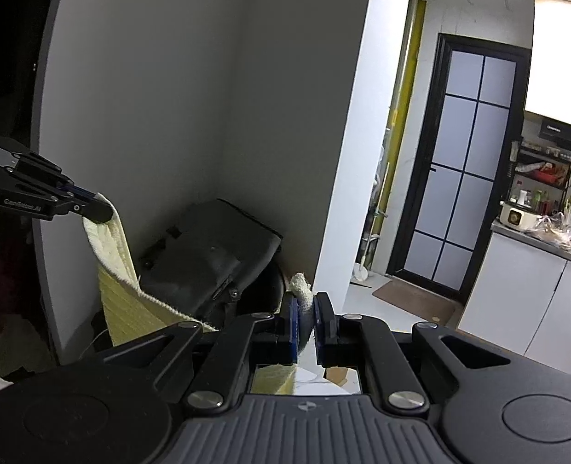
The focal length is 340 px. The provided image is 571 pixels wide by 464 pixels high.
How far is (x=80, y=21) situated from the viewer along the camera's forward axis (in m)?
0.634

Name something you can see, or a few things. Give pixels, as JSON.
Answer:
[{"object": "towel", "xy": [120, 271]}]

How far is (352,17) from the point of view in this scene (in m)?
0.742

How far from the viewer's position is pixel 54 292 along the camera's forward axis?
84.4 cm

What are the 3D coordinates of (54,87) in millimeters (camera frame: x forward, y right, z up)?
(664, -600, 357)

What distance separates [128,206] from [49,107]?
1.295ft

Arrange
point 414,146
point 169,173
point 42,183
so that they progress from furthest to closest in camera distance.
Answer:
point 414,146 > point 169,173 > point 42,183

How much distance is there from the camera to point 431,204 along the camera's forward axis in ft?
7.945

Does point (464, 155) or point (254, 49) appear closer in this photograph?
point (254, 49)

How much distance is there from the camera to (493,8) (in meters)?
1.711

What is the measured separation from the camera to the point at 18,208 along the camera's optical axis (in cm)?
25.0

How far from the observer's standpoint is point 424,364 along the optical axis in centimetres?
7.6

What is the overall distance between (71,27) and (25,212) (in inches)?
26.89

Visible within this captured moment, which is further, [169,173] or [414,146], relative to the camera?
[414,146]

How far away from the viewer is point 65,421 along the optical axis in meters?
0.044

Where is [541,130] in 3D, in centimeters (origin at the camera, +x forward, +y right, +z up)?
(155.5, 153.2, 60.3)

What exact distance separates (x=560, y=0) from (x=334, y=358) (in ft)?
7.627

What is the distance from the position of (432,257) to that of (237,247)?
79.33 inches
